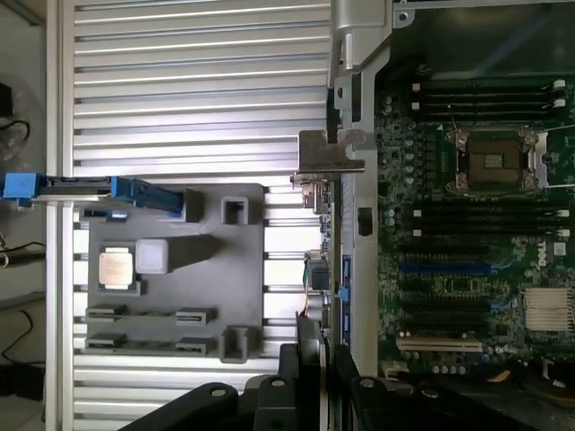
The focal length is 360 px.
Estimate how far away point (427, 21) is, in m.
0.264
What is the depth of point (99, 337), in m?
0.418
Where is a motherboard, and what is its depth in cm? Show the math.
Position in the image: (476, 154)
Edges: (474, 80), (474, 367)
Size in the image = 367 - 80 = 287 px
Actual size ≈ 31.2 cm
Distance from the camera = focal length · actual size / size in the image = 360 · 31.2 / 287 = 39.1 cm
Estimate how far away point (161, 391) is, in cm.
42.9
